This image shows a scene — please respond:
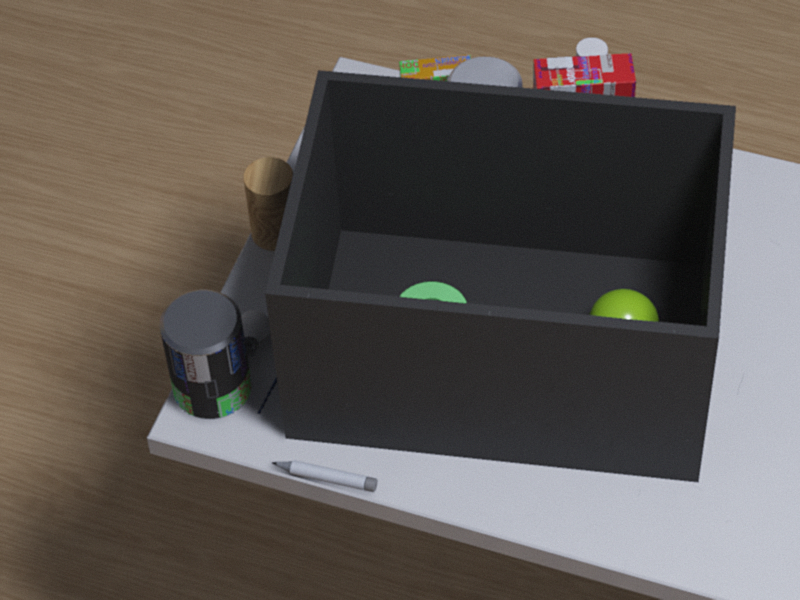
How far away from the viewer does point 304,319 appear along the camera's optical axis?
5.908 ft

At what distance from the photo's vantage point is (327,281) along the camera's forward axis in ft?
6.704

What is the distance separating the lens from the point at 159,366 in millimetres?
2840

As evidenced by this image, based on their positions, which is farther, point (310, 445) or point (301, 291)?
point (310, 445)

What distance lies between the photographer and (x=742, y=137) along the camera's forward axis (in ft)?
10.012

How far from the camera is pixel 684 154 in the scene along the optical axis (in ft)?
6.350

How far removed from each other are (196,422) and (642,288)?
0.448 metres

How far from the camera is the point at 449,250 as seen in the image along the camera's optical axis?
2079 millimetres

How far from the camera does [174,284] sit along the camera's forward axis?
115.12 inches

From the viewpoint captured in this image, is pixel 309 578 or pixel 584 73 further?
pixel 309 578

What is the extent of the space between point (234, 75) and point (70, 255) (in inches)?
15.77

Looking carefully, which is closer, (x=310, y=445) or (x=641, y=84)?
(x=310, y=445)

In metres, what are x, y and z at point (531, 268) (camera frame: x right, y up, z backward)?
(0.128, 0.031, -2.062)

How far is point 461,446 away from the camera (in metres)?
1.921

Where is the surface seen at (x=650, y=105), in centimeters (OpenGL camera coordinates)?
(22.4, 17.4, -189.4)

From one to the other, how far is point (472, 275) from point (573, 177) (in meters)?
0.150

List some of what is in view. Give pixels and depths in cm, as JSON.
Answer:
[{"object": "can", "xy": [206, 354], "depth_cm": 188.5}, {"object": "cylinder", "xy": [267, 198], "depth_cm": 202.6}]

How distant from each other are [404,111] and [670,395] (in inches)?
14.49
